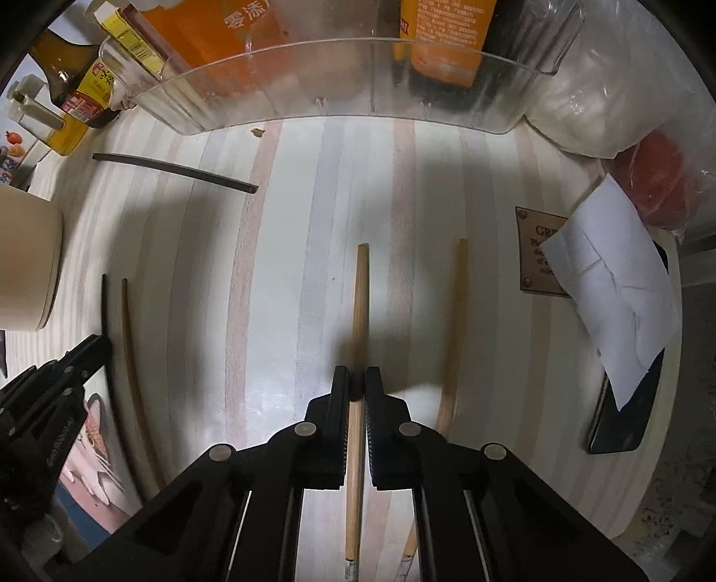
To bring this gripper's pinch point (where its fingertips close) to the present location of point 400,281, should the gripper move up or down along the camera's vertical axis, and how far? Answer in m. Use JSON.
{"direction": "up", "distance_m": 0.047}

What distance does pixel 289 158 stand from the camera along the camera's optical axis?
5.55 inches

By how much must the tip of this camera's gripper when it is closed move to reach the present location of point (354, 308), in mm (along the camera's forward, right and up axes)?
(3, -3, 34)

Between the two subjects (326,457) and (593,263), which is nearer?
(326,457)

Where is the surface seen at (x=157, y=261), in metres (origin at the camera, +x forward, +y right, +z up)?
(0.143, -0.130, 0.028)

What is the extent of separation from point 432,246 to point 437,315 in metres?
0.034

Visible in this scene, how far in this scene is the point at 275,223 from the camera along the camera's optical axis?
0.455 ft

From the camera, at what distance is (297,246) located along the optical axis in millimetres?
137

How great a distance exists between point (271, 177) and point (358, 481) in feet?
0.570

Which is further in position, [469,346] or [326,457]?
[469,346]

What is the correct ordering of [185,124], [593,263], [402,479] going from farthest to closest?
[185,124] > [593,263] > [402,479]

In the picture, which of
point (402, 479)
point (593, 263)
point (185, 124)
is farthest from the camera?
point (185, 124)

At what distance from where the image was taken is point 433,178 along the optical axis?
0.443ft

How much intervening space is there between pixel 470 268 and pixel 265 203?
0.115m

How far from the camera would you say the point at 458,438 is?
125 millimetres

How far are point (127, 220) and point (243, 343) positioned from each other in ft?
0.466

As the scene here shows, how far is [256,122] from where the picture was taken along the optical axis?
0.476 feet

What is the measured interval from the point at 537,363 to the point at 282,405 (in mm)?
139

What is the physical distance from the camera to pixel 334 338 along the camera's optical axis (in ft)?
0.436

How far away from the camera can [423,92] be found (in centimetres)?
11.6

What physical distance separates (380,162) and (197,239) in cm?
11.5

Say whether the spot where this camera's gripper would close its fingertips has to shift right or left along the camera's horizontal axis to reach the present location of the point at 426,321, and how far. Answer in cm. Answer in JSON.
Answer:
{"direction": "right", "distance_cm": 3.2}

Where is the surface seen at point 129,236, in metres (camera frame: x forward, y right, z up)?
(0.147, -0.167, 0.050)

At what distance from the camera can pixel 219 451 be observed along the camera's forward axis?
0.209 ft

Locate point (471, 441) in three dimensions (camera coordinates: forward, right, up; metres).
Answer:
(0.125, 0.060, -0.072)

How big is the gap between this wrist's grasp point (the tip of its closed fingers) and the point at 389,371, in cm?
1.5

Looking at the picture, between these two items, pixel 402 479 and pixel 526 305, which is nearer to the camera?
pixel 402 479
